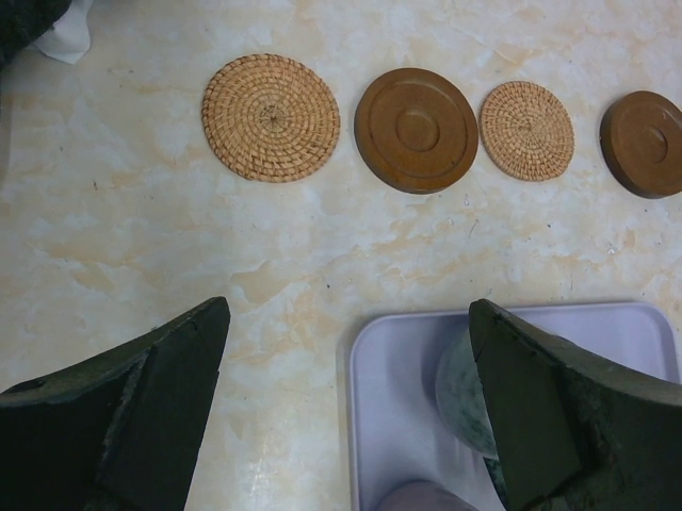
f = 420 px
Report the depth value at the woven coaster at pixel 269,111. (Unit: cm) 32.4 cm
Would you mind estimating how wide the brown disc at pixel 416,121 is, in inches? 4.2 in
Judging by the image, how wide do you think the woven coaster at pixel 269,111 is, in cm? 10.6 cm
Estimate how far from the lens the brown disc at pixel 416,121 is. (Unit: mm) 351 mm
